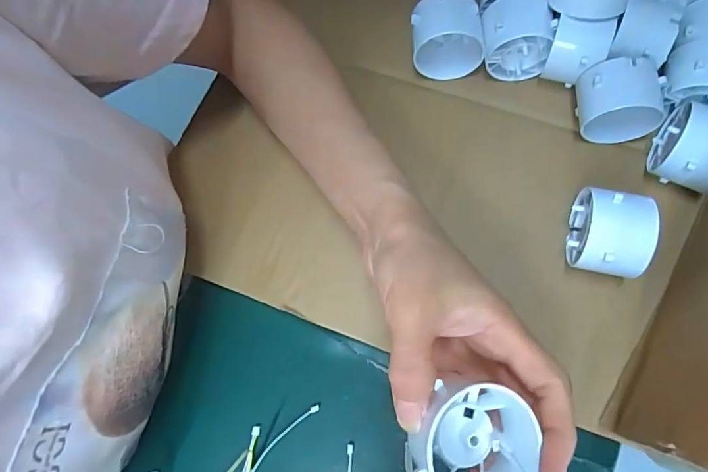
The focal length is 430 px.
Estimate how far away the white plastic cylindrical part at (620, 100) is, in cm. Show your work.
Opposite edges: (575, 100), (663, 100)
Real span ≈ 5.8 cm
Span in pixels = 663 - 575 = 88 px
Depth = focal length * real span / span in pixels = 430 * 5.8 / 88 = 28.3 cm
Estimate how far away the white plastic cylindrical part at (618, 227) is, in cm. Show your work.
Opposite edges: (567, 223), (659, 240)
Real span ≈ 5.6 cm
Span in pixels = sqrt((659 - 567)^2 + (240 - 223)^2) = 94 px
Depth = focal length * real span / span in pixels = 430 * 5.6 / 94 = 25.6 cm
